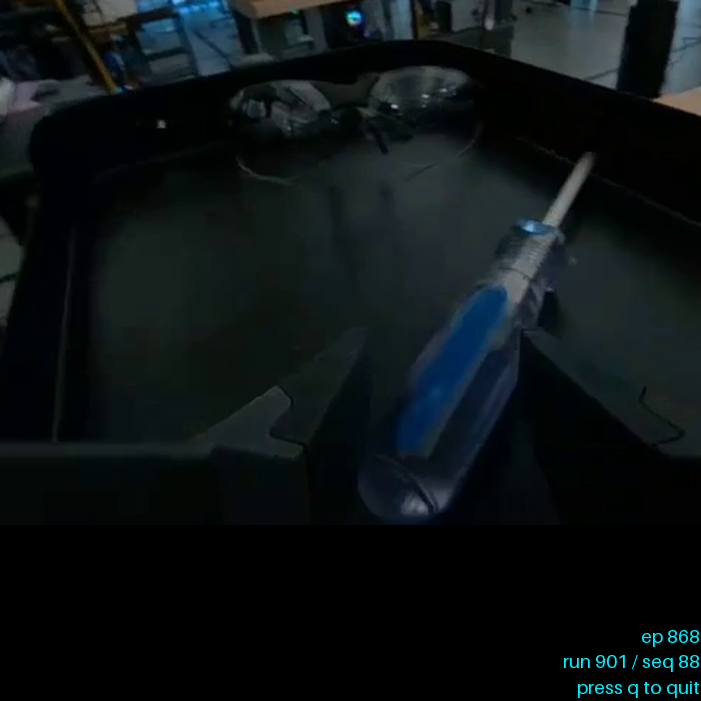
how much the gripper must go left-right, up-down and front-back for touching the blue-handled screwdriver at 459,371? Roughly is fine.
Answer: 4 mm to the right, then 7 mm down, then 0 mm back
